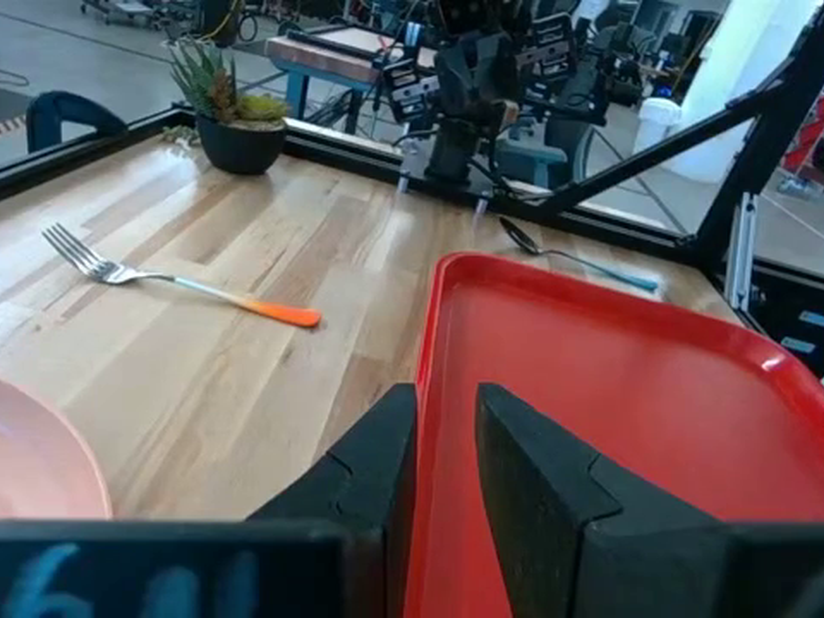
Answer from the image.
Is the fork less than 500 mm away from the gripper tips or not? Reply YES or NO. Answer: YES
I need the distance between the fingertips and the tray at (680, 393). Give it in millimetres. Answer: about 406 mm
